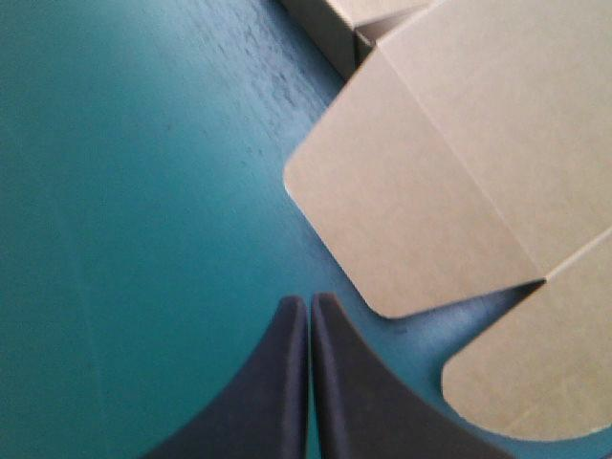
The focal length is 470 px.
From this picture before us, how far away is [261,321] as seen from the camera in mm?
351

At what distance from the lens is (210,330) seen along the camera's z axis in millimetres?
356

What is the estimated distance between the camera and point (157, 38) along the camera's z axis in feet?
1.430

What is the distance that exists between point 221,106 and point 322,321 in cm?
33.2

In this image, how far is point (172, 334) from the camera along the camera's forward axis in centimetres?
36.1

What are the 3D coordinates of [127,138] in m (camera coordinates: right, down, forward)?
(-0.152, -0.059, 0.413)

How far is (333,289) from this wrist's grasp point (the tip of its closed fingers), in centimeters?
23.0

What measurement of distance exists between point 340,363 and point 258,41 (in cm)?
37.6

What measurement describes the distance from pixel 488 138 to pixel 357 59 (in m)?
0.135

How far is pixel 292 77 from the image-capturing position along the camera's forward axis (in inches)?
15.72

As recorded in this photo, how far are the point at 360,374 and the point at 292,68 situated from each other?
0.354 meters

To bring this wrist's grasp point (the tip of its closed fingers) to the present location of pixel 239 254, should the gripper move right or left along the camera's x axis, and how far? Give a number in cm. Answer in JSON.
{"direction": "left", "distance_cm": 5.0}

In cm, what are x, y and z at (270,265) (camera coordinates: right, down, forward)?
(-2.5, 4.5, 36.1)

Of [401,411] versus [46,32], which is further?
[46,32]

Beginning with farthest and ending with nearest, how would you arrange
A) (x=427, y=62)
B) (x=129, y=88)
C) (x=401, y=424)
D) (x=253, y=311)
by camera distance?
(x=129, y=88) → (x=253, y=311) → (x=427, y=62) → (x=401, y=424)

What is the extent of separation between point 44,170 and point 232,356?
0.777 feet

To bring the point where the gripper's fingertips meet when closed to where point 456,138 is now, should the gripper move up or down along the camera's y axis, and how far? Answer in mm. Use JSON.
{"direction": "up", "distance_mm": 65}

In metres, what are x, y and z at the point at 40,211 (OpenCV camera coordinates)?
(-0.225, 0.005, 0.410)

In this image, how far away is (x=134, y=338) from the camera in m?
0.366

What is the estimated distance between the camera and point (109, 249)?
1.276ft

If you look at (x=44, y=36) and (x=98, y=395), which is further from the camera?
(x=44, y=36)

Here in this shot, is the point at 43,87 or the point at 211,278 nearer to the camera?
the point at 211,278

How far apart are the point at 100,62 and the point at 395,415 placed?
0.453 m

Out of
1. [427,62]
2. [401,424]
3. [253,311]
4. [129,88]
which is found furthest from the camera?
[129,88]

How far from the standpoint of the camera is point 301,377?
89 millimetres

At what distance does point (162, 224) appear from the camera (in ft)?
1.268

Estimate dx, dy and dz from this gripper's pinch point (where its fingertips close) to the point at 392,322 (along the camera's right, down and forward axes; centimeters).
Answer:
(6.2, 5.1, 21.4)
